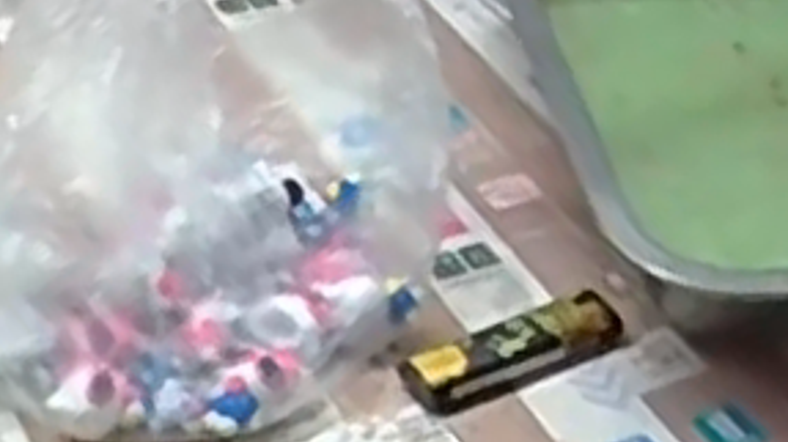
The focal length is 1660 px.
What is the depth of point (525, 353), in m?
0.55
